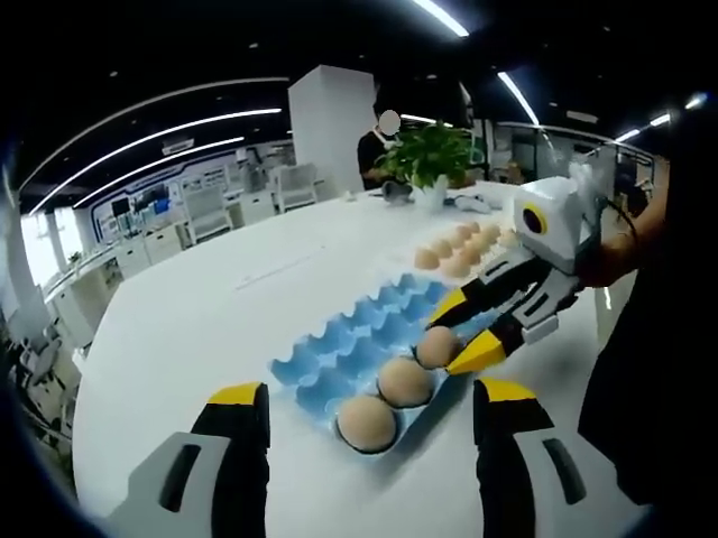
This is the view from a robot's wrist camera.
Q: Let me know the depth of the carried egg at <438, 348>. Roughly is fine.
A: 19 cm
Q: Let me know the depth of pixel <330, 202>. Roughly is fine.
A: 118 cm
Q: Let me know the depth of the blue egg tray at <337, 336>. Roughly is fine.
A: 26 cm
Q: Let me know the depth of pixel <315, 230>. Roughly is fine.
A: 74 cm
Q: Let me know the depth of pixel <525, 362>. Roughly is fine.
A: 21 cm
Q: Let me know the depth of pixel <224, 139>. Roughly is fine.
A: 481 cm
